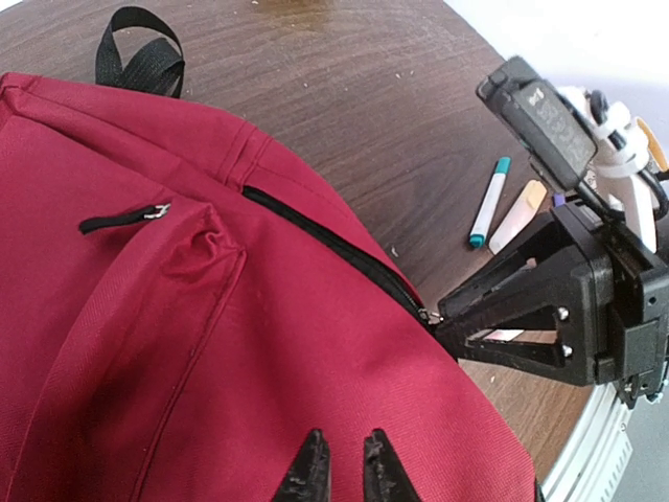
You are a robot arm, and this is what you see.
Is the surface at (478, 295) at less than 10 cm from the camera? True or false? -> false
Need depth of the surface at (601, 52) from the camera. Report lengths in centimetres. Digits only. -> 36.1
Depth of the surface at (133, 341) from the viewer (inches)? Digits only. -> 5.2
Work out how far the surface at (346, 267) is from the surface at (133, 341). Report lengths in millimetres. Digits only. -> 107
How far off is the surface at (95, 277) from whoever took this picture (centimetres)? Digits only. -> 14.0
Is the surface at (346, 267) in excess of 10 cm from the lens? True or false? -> true
